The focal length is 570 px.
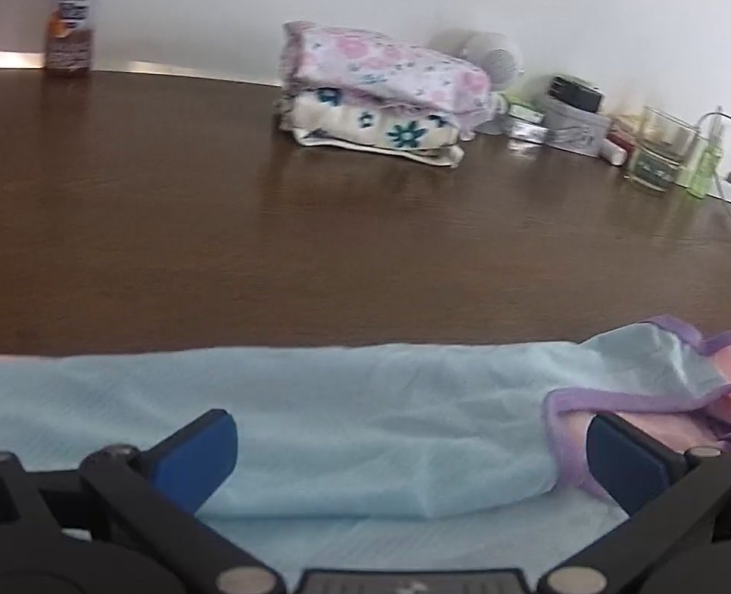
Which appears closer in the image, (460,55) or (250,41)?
(250,41)

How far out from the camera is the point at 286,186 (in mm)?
409

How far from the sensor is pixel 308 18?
64.5 cm

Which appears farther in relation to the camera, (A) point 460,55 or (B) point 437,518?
(A) point 460,55

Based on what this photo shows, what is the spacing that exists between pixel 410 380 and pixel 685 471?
0.502ft

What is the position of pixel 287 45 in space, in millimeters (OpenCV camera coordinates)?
(-78, -239, 498)

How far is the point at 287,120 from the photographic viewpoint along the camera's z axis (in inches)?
19.48

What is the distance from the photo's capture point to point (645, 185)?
70.4cm

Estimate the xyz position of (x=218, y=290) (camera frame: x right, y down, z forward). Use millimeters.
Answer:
(-75, -3, 280)

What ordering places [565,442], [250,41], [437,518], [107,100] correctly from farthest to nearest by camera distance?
[250,41]
[107,100]
[565,442]
[437,518]

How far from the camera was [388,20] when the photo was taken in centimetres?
67.1

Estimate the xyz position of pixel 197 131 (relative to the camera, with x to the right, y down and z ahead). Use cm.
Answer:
(-15.1, -14.5, 46.9)

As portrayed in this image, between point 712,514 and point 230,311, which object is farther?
point 230,311

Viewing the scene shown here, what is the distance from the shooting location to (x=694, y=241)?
1.819 ft

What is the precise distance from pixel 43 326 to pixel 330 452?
142 mm

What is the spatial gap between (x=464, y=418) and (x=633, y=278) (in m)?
0.270

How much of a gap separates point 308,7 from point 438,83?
0.267 metres

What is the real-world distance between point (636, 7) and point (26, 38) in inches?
34.39

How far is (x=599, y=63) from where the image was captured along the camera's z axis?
2.542 ft

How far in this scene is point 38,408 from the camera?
0.182 m

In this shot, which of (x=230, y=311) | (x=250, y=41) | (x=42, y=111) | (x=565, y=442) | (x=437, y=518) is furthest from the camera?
(x=250, y=41)

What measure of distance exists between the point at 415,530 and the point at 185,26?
0.641m

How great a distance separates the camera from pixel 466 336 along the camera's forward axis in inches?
11.68
